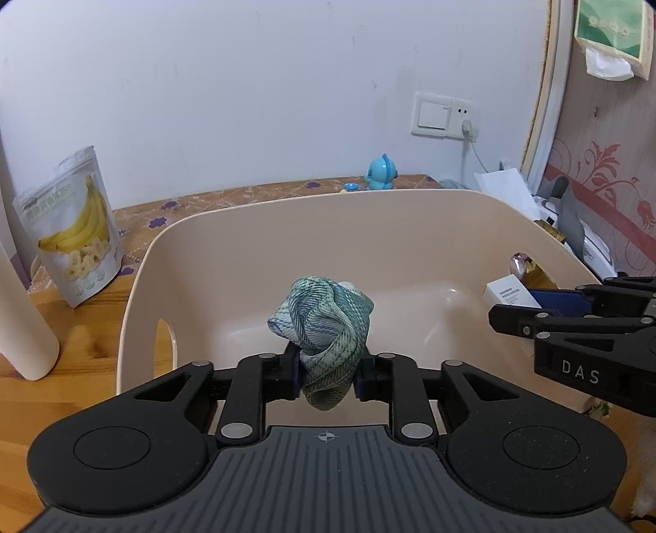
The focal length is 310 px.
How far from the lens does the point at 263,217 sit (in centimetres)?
21.7

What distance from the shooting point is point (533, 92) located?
54.1 cm

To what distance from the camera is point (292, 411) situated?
0.202 meters

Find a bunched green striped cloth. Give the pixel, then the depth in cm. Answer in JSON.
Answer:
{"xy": [328, 324], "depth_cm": 11.9}

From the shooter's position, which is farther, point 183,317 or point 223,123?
point 223,123

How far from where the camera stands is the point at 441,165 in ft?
1.995

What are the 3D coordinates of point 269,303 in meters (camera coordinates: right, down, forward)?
(-0.050, 0.031, 0.264)

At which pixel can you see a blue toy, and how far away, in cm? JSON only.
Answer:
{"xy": [383, 172], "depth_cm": 46.2}

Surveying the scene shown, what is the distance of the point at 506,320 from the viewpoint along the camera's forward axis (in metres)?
0.161

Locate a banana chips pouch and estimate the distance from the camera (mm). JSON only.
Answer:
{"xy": [78, 230], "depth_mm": 249}

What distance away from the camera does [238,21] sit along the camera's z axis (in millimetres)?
327

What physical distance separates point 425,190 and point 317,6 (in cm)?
36.6

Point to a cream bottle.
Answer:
[25, 320]

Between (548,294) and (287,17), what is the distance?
483 millimetres

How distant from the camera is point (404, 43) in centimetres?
41.7

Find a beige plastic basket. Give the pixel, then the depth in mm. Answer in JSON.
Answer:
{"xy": [287, 230], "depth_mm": 229}

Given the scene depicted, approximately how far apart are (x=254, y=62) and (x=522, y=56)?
0.601m

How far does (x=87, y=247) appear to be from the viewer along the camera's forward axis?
0.264 m

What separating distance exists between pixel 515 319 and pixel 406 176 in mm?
477

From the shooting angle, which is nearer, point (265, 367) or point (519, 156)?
point (265, 367)

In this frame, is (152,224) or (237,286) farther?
(152,224)

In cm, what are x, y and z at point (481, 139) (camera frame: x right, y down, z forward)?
(35.7, -29.7, 59.3)

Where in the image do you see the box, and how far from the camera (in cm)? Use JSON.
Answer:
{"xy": [511, 293], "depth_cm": 17.9}
